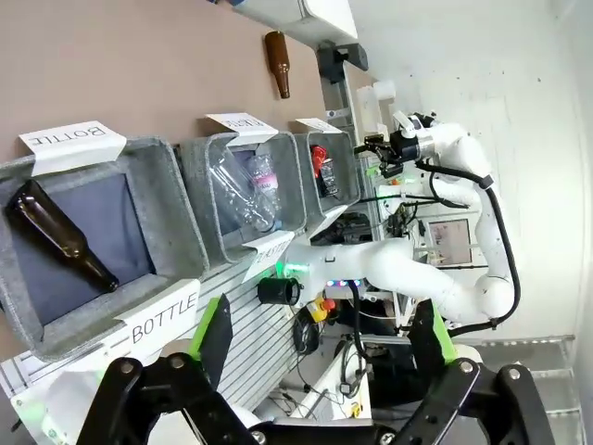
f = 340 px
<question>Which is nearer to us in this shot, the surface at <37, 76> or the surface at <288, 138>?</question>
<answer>The surface at <37, 76>.</answer>
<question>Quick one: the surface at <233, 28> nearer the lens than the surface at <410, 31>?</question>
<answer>Yes.</answer>
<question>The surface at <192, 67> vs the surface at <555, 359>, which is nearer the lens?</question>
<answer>The surface at <192, 67>.</answer>
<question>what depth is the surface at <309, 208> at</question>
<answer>32.8 in.</answer>
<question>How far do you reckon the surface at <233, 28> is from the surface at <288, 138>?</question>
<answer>12.7 in.</answer>
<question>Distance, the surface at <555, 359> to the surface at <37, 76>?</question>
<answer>169.7 in.</answer>
